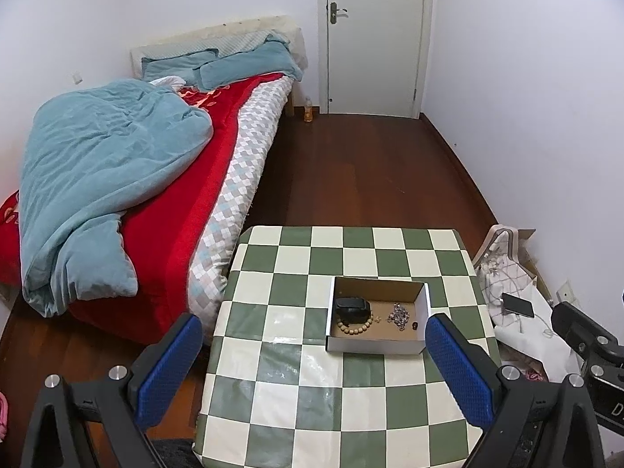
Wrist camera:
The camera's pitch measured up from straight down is 44 deg.
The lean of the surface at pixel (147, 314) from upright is 16 deg.
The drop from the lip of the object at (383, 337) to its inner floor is 2.7 inches.
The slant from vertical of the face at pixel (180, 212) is 83 deg.
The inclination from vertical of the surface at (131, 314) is 14 deg.
